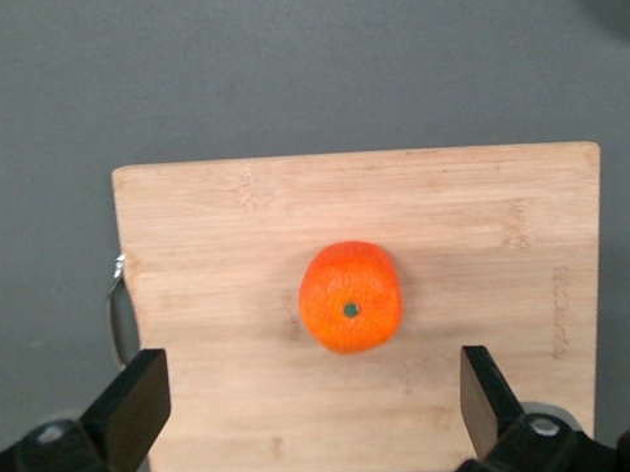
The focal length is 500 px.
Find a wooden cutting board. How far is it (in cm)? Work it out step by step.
Pixel: (487, 230)
Endpoints: (138, 325), (595, 303)
Apparent size = √((595 − 138)² + (325 − 303)²) = 458 px
Actual size ≈ 32.4 cm
Distance = focal length × actual size / apparent size = 500 × 32.4 / 458 = 35.4 cm
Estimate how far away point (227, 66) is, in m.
0.343
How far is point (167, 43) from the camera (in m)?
0.341
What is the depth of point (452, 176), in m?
0.339
